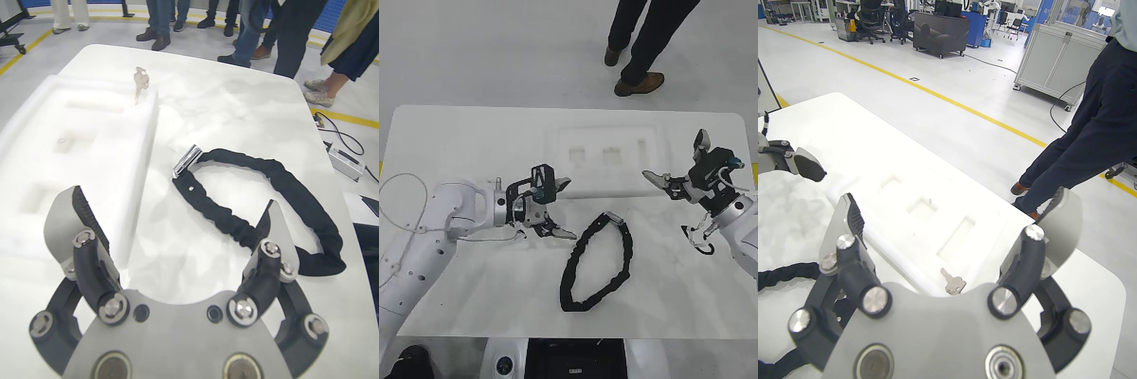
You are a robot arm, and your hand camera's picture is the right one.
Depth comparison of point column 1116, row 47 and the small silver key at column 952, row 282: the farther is point column 1116, row 47.
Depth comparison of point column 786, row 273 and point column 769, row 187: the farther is point column 769, row 187.
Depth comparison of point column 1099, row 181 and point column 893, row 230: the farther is point column 1099, row 181.
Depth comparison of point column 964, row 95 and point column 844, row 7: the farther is point column 844, row 7.
